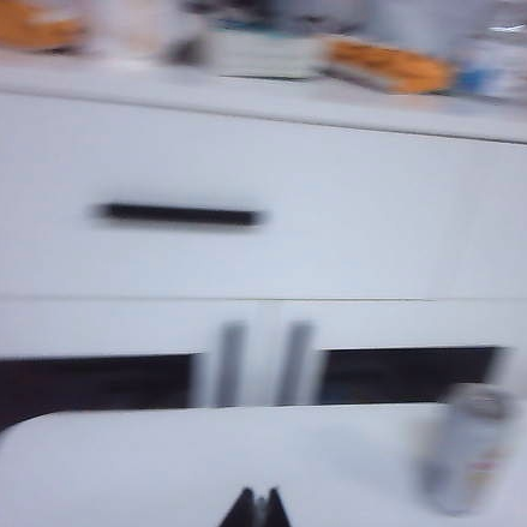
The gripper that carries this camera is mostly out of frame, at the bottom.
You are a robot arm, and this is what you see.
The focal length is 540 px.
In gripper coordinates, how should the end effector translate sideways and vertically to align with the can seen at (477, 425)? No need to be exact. 15 centimetres to the right and 25 centimetres down
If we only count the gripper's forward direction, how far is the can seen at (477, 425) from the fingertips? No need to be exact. approximately 29 centimetres
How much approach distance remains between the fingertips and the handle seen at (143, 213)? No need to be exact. approximately 41 centimetres
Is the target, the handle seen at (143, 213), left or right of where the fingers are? left
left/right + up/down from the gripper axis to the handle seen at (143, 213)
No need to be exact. 15 centimetres to the left and 10 centimetres down
